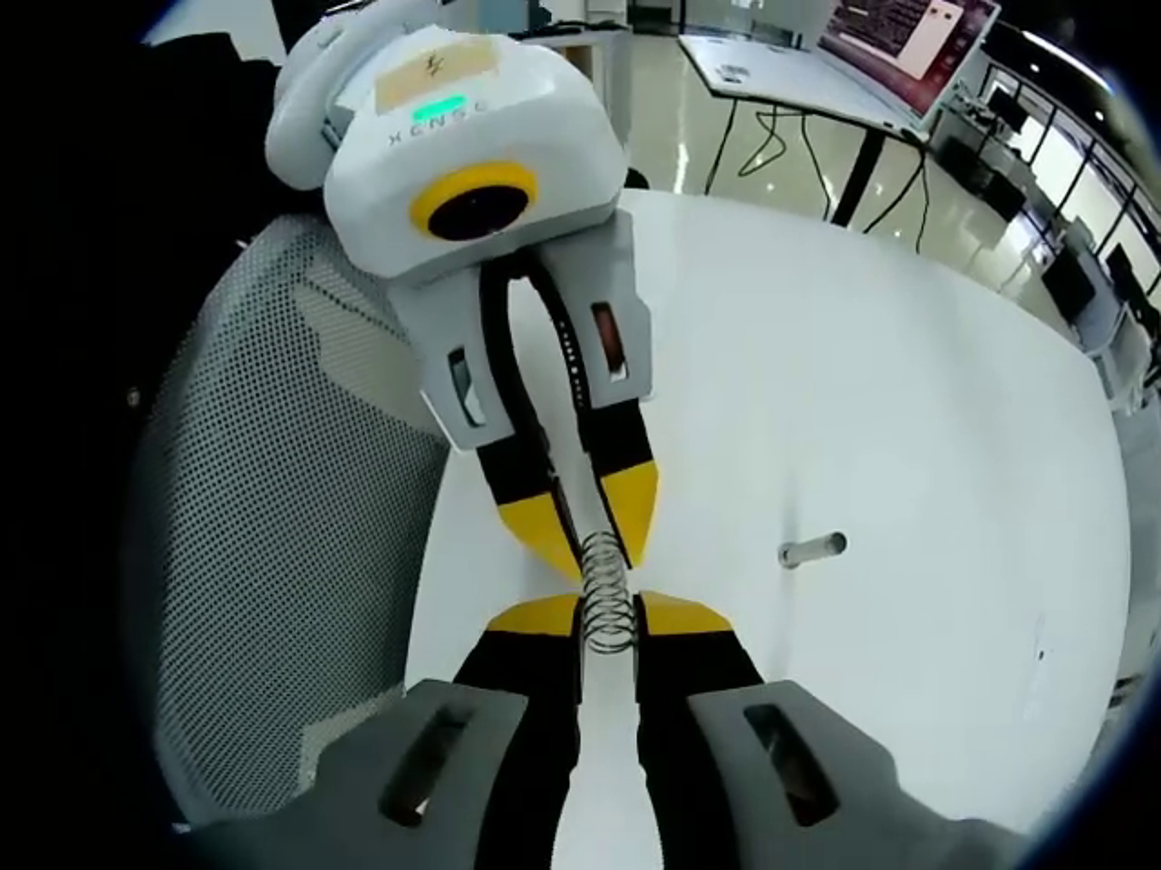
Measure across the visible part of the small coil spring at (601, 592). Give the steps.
Real size ≈ 1.6 cm
Edges: (583, 593), (629, 592)
Size in pixels = sqrt((629 - 583)^2 + (593 - 592)^2) = 46 px
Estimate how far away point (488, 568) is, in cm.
21.5
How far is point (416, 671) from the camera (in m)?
0.187
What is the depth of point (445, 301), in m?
0.108
